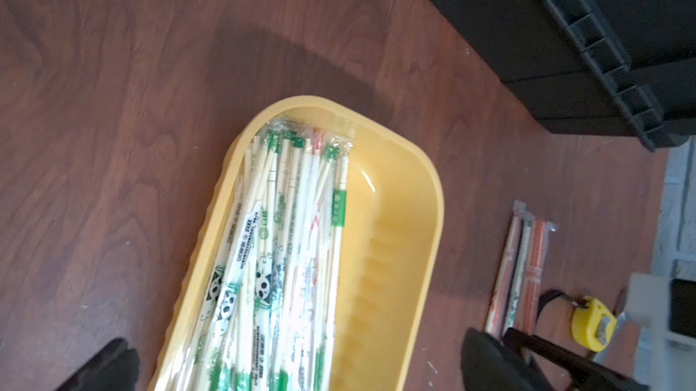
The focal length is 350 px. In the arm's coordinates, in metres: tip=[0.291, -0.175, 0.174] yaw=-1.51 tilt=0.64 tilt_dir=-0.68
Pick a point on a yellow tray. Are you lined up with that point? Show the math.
Yellow tray: at (391, 238)
Going straight down, the gripper lands at: (206, 227)
Offset right in the picture: about 0.144 m
Offset up in the picture: about -0.022 m
Picture right, in the arm's axes = (cos(yaw), sin(yaw)) = (cos(-1.51), sin(-1.51)) = (0.061, -0.998)
Picture up, in the arm's axes = (-sin(yaw), cos(yaw)) = (0.998, 0.061)
Move = offset right * picture right + offset up * picture up = 0.144 * (0.061, -0.998) + (-0.022) * (0.998, 0.061) = (-0.013, -0.145) m
New position = tip + move = (0.291, -0.175) + (-0.013, -0.145) = (0.278, -0.320) m
Length of the move = sqrt((-0.013)^2 + (-0.145)^2) = 0.146 m
Lined up (within 0.02 m)? 0.146 >= 0.02, so no
